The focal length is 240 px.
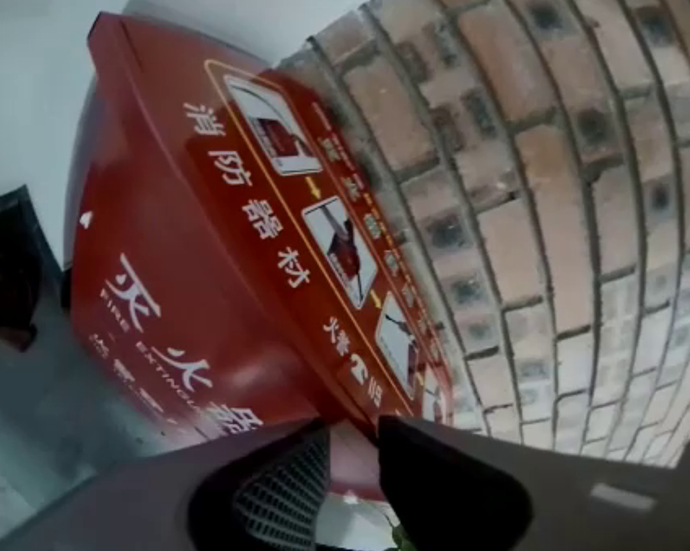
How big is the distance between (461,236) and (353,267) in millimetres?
159

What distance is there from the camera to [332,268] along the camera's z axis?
0.13 metres

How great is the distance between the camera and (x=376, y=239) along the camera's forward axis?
0.599ft

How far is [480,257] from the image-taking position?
24.3 centimetres

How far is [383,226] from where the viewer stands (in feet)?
0.71

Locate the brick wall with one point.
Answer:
(568, 184)

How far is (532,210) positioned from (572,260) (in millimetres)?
73

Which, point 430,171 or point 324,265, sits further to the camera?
point 430,171

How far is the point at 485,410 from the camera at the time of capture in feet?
1.08

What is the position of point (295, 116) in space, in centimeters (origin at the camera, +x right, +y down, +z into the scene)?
(-3.3, -10.6, 14.9)

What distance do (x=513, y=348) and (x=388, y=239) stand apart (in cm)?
22.7

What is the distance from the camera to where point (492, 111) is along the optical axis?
0.598ft

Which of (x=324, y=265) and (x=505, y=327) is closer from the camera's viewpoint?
(x=324, y=265)

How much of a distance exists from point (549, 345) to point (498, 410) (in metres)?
0.15

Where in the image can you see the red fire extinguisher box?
(192, 296)

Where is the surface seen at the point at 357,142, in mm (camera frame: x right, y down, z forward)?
(12, -138, 240)

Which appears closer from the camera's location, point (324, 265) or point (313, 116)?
point (324, 265)

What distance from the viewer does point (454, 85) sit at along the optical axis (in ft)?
0.60

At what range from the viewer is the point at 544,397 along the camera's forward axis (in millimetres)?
279
